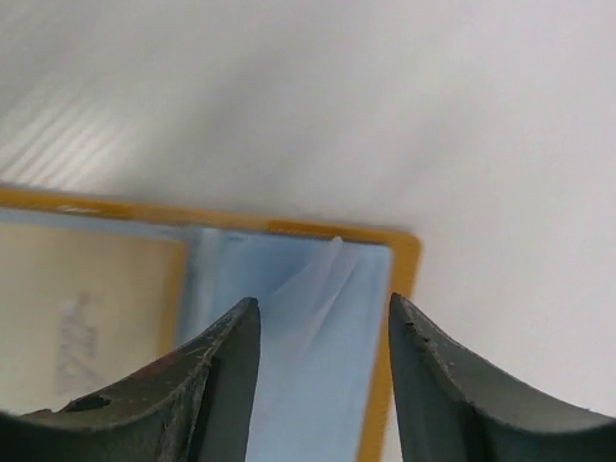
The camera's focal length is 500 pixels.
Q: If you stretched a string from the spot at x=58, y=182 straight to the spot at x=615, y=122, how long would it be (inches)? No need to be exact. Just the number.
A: 8
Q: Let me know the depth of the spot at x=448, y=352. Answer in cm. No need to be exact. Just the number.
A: 10
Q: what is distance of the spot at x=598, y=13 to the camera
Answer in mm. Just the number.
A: 185
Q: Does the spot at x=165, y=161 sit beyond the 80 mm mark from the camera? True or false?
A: True
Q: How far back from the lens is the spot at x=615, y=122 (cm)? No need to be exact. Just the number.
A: 20
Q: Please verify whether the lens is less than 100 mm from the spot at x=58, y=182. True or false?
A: False
